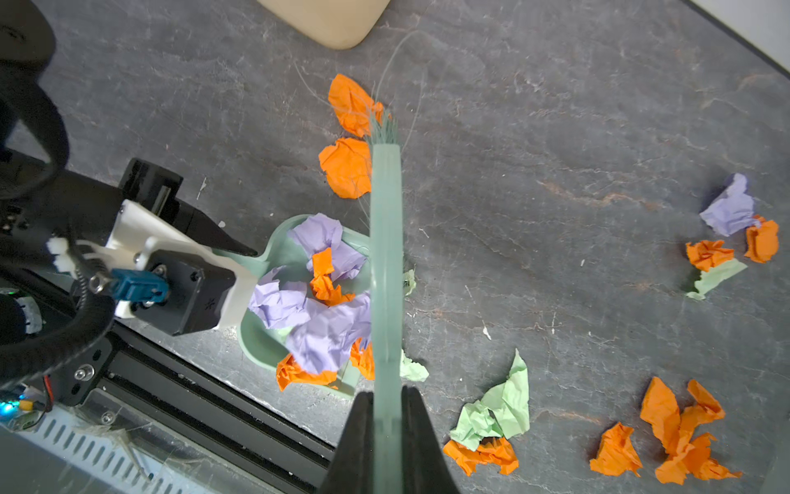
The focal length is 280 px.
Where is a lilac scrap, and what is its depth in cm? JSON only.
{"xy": [319, 234], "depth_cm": 26.2}
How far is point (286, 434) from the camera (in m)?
0.303
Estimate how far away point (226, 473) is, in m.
0.291
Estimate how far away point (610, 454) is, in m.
0.329
